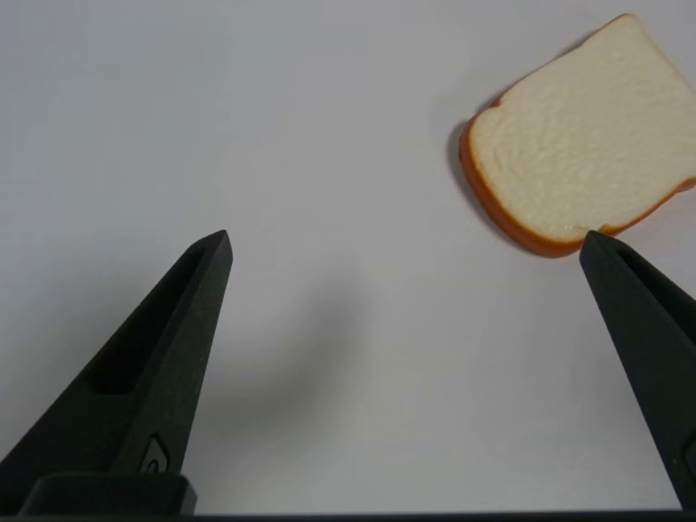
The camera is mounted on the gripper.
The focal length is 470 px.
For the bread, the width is 5.4 in.
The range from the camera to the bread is 10.2 in.
